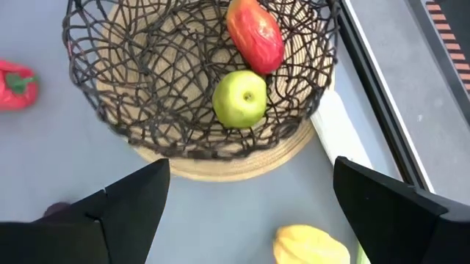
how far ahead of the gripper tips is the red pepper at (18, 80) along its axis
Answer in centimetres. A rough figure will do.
about 22 cm

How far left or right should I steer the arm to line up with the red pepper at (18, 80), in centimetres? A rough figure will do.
left by 29 cm

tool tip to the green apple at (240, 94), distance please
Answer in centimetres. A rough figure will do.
about 19 cm

